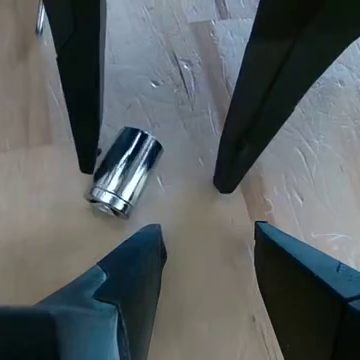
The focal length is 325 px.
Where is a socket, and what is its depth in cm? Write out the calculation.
Pixel: (124, 172)
Opposite edges: (103, 210), (146, 132)
Apparent span = sqrt((146 - 103)**2 + (210 - 132)**2) = 89 px
True span ~ 2.9 cm
Distance from the camera = focal length * true span / apparent span = 325 * 2.9 / 89 = 10.6 cm
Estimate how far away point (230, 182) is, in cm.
10.6
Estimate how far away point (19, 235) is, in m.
0.102
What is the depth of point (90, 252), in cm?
10.4
